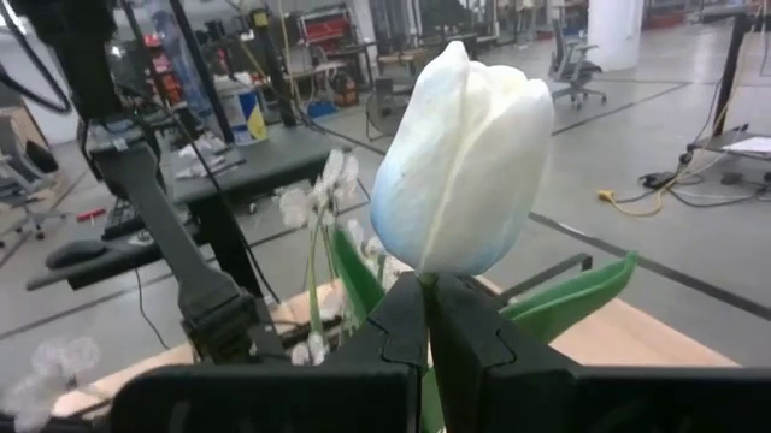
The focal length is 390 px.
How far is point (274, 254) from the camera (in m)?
2.663
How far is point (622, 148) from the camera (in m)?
3.160
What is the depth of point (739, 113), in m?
2.936
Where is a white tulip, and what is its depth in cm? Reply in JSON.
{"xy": [461, 167], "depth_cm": 8.7}
